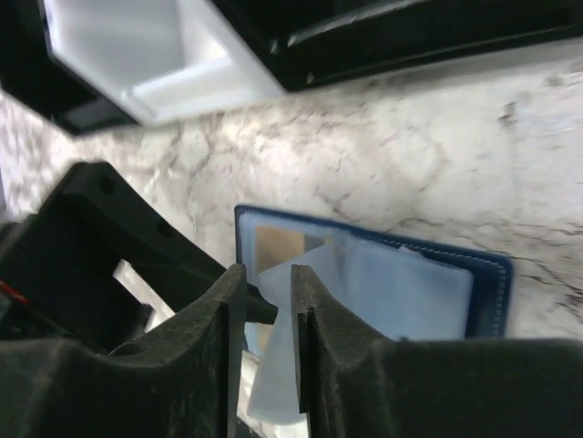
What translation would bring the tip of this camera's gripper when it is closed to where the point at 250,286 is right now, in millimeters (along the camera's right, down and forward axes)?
(-12, 14, 47)

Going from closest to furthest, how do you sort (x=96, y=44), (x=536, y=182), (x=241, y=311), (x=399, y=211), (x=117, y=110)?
(x=241, y=311)
(x=536, y=182)
(x=399, y=211)
(x=96, y=44)
(x=117, y=110)

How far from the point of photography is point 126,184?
17.3 cm

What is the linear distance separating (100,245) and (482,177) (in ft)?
0.543

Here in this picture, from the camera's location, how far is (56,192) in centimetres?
15.7

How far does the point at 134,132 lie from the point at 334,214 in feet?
0.669

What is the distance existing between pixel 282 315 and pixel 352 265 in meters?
0.044

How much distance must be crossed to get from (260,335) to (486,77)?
0.649 feet

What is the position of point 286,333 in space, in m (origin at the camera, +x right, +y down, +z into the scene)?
(-0.002, 0.055, 0.189)

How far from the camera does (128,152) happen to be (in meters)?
0.337

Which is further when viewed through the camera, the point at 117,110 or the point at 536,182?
the point at 117,110

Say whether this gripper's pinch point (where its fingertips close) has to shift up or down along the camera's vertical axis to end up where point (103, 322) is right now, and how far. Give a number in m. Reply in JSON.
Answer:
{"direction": "down", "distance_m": 0.028}

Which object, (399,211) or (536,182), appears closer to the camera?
(536,182)

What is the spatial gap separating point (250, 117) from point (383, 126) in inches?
3.44

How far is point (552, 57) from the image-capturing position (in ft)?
0.440

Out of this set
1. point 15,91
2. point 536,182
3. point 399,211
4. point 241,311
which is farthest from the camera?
point 15,91

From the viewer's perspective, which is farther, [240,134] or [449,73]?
[240,134]

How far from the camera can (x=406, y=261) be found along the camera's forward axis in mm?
184

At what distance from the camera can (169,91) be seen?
21.3 centimetres

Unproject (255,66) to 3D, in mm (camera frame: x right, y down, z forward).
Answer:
(-15, -62, 161)

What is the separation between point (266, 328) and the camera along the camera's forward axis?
257 mm

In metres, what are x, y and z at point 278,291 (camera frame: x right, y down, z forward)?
(-0.007, 0.036, 0.197)

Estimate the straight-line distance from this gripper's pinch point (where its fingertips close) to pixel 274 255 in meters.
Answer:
0.091

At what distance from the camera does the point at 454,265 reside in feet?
0.560

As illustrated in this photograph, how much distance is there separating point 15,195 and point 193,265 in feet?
1.834

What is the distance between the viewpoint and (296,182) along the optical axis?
0.723 feet

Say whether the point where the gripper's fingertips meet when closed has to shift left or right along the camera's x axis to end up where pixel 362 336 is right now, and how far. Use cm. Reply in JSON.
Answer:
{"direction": "right", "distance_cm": 2.2}
